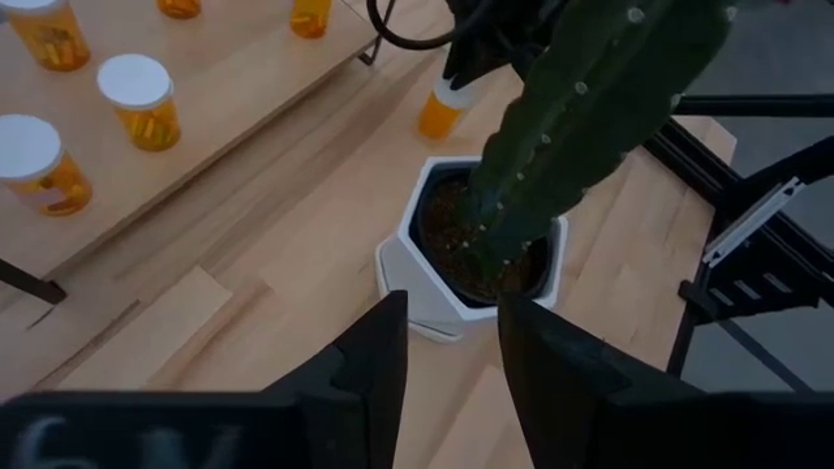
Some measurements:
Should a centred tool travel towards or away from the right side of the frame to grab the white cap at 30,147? Away from.
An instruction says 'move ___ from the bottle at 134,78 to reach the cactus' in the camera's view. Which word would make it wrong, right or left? Left.
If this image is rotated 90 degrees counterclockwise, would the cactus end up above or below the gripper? Above.
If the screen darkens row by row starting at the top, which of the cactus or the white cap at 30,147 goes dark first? The cactus.
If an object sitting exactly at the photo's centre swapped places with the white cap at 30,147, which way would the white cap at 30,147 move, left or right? Right.
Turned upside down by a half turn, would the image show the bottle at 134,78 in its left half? No.
